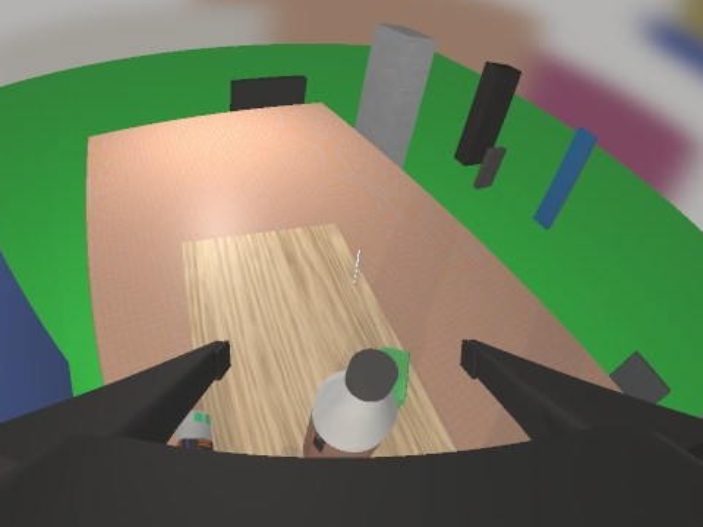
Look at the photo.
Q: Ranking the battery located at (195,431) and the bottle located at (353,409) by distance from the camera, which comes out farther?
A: The battery, it's more distant.
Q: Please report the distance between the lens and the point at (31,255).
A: 51.8 inches, roughly.
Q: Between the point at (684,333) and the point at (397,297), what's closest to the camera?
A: The closer one is the point at (397,297).
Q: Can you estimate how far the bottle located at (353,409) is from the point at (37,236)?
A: Somewhere around 75.0 inches.
